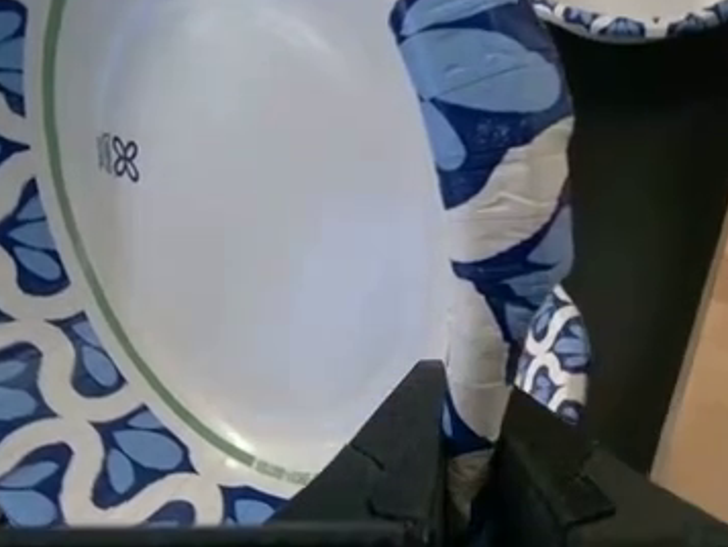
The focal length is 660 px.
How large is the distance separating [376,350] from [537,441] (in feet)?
0.213

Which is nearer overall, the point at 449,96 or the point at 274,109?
the point at 449,96

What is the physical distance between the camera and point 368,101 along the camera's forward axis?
127mm

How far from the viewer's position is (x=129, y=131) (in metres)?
0.171

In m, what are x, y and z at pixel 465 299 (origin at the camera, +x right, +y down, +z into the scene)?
(0.012, 0.003, 0.074)

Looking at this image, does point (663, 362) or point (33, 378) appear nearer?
point (33, 378)

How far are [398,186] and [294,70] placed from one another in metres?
0.035

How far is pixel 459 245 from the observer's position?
73 millimetres

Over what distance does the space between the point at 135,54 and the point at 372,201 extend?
0.252ft

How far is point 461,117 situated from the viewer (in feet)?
0.235

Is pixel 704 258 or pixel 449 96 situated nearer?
pixel 449 96

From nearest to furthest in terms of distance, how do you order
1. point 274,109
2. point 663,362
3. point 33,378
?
point 274,109 < point 33,378 < point 663,362

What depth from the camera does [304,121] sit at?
0.140 metres

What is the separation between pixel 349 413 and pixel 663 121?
0.337 meters

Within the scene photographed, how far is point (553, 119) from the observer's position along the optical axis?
0.071 meters

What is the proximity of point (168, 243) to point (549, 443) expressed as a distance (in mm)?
126

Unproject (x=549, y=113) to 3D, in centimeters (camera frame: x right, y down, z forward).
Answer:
(2.0, -1.7, 7.1)

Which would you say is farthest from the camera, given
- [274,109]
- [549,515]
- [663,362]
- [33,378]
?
[663,362]

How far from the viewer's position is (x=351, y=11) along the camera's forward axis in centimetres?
12.1

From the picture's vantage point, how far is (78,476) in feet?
0.545

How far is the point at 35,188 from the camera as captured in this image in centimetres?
17.9

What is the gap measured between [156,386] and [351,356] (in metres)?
0.064

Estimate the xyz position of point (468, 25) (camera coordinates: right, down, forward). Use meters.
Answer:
(0.011, -0.027, 0.070)
